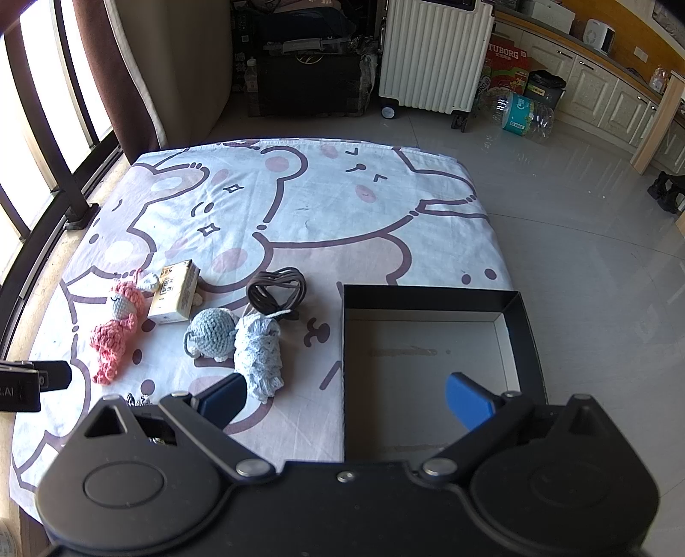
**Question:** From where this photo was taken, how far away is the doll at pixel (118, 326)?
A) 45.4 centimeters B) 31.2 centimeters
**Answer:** B) 31.2 centimeters

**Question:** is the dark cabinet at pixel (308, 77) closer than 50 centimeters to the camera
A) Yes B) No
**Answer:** B) No

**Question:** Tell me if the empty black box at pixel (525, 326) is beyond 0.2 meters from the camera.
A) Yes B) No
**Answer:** A) Yes

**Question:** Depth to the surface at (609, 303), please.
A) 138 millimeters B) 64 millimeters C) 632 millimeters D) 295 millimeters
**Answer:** C) 632 millimeters

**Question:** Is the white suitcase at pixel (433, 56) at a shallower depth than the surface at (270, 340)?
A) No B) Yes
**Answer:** A) No

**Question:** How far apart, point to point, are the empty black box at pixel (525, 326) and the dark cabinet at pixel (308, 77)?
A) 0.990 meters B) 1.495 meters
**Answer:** A) 0.990 meters

